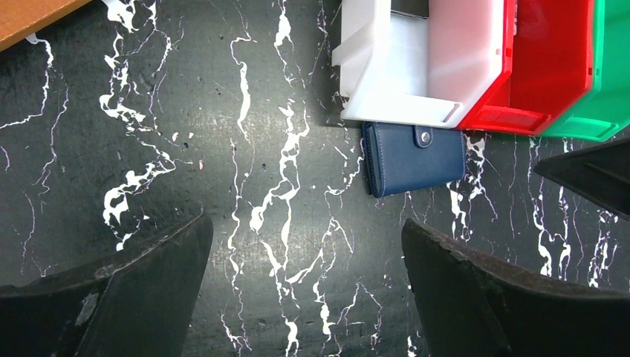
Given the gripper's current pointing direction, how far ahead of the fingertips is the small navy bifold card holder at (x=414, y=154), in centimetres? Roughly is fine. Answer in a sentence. Along the gripper's pointing direction, the small navy bifold card holder at (x=414, y=154) lies ahead of the fingertips by 13 centimetres.
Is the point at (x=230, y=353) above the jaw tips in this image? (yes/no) No.
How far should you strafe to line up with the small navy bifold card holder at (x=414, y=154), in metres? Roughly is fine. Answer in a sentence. With respect to the gripper tips, the lateral displacement of the small navy bifold card holder at (x=414, y=154) is 0.10 metres to the right.
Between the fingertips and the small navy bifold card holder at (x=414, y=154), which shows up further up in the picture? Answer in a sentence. In the picture, the small navy bifold card holder at (x=414, y=154) appears further up.
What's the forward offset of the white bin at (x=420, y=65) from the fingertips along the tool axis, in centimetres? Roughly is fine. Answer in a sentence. The approach-axis offset between the TCP and the white bin at (x=420, y=65) is 22 centimetres.
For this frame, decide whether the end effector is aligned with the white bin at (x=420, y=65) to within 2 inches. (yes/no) no
